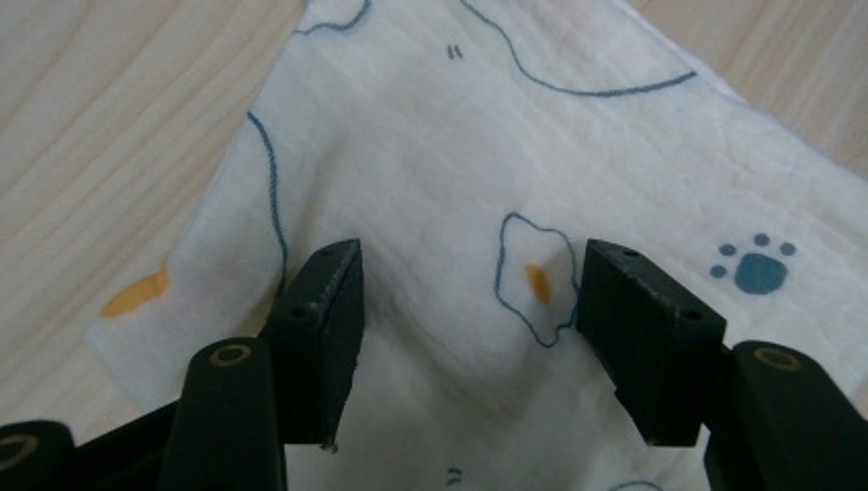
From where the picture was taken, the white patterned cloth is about 11.9 cm away.
